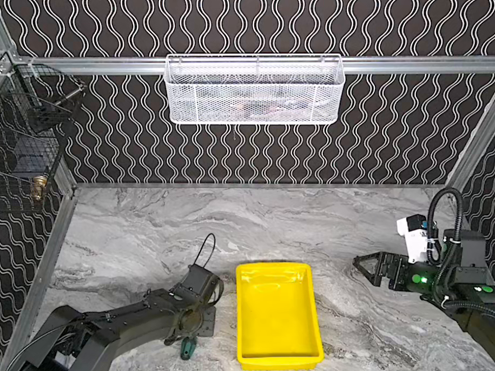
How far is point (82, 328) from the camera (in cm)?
51.1
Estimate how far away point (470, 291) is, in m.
0.607
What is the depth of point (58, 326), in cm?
48.9
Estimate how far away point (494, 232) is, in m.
1.075
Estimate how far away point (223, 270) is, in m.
1.041
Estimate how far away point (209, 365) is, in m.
0.890
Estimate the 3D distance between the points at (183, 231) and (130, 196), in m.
0.216
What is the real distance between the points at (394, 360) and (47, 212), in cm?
99.9
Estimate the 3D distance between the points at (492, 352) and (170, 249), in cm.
76.3
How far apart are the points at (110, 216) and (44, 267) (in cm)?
22.6
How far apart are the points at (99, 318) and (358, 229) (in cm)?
80.8
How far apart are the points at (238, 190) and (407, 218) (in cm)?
56.8
